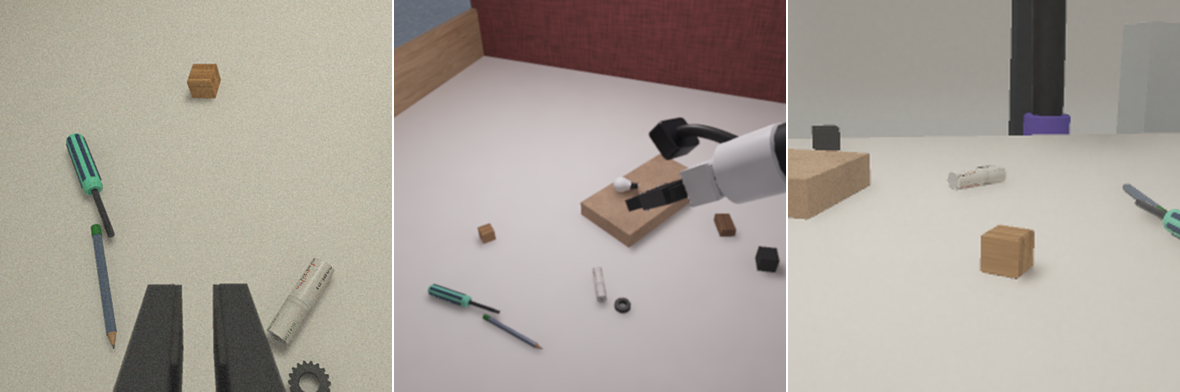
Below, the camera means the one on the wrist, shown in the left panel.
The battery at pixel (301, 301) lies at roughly 31.5 cm from the camera.
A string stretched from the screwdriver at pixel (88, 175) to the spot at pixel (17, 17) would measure 36.2 cm.
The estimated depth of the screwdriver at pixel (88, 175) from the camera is 42.4 cm.
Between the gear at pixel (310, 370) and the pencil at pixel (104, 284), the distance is 17.8 cm.
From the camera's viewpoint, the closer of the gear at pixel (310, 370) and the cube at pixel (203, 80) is the gear.
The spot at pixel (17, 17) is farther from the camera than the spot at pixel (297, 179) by 25.5 cm.
